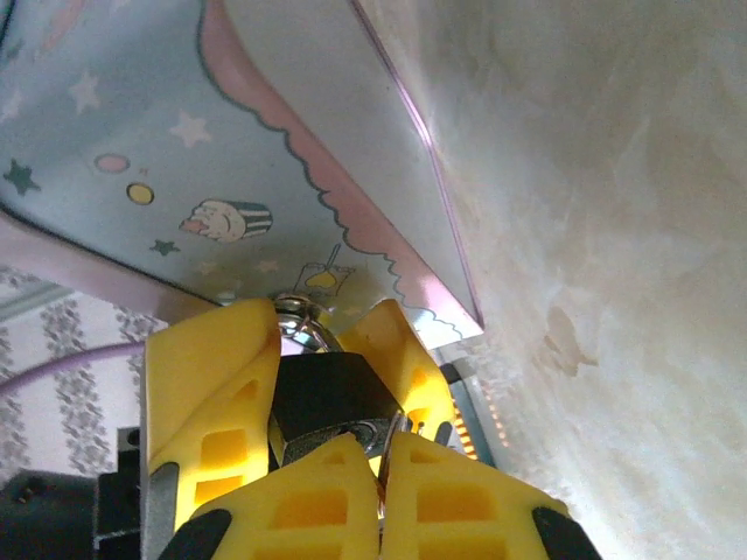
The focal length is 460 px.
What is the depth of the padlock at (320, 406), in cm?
10.7
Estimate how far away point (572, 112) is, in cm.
11.4
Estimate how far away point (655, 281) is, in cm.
10.8
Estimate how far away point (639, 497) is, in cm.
17.0
